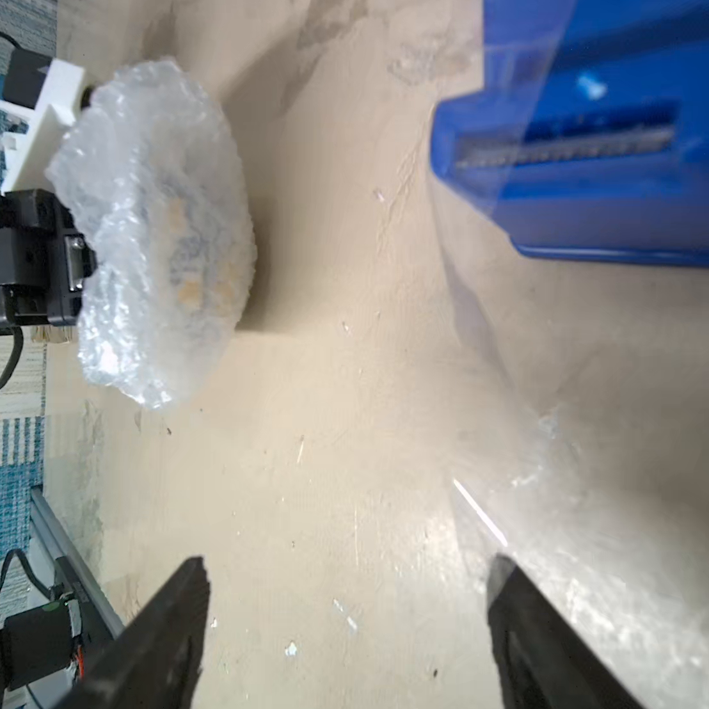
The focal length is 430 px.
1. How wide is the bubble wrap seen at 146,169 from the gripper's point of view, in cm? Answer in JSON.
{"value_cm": 6.3}
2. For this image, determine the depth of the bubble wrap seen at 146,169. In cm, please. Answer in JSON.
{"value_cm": 14.9}
